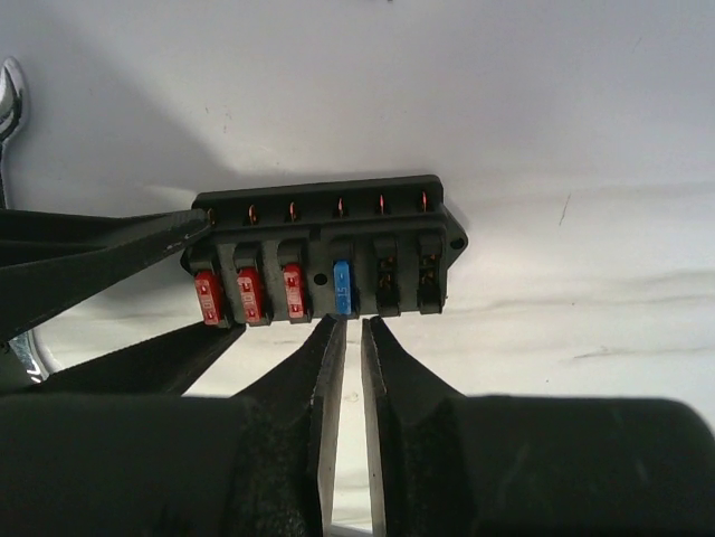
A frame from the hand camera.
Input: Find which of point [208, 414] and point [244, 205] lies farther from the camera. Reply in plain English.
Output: The more distant is point [244, 205].
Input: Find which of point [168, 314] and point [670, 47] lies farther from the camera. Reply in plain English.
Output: The more distant is point [168, 314].
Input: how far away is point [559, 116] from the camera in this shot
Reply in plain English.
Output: Point [559, 116] sits about 6.2 in away.
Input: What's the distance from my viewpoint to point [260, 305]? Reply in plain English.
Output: The camera is 6.2 in from point [260, 305].
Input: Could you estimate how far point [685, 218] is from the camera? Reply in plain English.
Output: Roughly 7.1 in.
